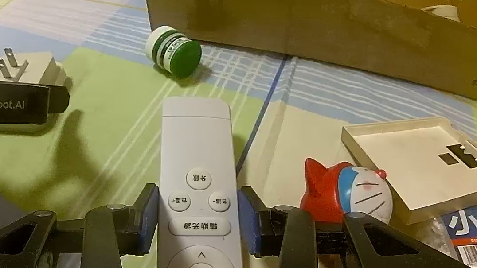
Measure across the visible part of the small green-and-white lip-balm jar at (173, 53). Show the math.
Actual size ≈ 4.2 cm
Opposite edges: (147, 39), (197, 66)
Apparent size = √((197 - 147)² + (66 - 39)²) = 57 px
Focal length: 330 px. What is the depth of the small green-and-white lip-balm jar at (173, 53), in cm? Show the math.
Distance from the camera = focal length · actual size / apparent size = 330 · 4.2 / 57 = 24.3 cm
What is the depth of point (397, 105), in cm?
21.5
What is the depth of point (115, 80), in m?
0.249
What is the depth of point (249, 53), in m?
0.265
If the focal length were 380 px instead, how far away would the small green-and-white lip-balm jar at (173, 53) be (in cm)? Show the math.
Distance from the camera = focal length · actual size / apparent size = 380 · 4.2 / 57 = 28.0 cm
